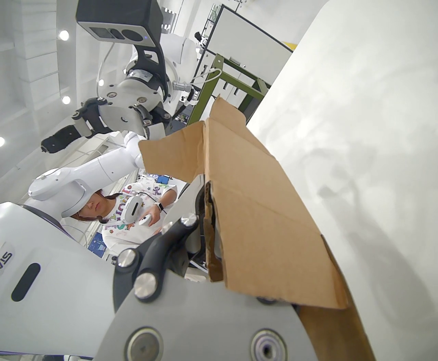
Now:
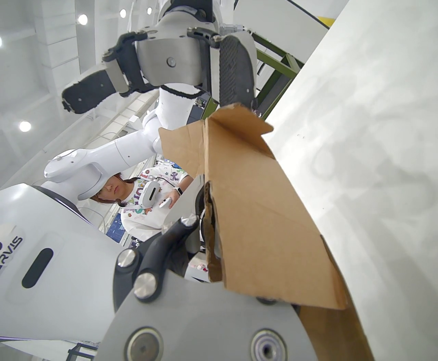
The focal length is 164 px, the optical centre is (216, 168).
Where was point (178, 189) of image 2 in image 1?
[159, 205]
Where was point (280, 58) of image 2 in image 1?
[252, 82]
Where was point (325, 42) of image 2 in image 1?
[282, 75]
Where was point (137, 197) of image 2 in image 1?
[119, 212]
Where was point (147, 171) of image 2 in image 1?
[129, 187]
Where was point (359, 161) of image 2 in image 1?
[303, 175]
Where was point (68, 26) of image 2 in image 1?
[49, 41]
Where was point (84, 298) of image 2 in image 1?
[70, 310]
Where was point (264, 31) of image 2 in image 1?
[239, 57]
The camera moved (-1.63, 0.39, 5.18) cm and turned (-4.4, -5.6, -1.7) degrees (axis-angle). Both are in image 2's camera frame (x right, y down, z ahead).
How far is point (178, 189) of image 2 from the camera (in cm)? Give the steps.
Same point in image 1: (159, 205)
Lens distortion: small
Corrected for the turn = (159, 205) rotated by (4.4, 5.6, 1.7) degrees = (176, 190)
Disparity in x = 176 - 178 = -2 px, too small to triangulate
Estimated depth ≈ 93.7 cm
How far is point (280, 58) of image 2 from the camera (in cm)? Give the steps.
Same point in image 1: (252, 82)
Lens distortion: small
Corrected for the turn = (252, 82) rotated by (4.4, 5.6, 1.7) degrees = (274, 64)
Disparity in x = 274 - 280 = -6 px, too small to triangulate
Estimated depth ≈ 85.9 cm
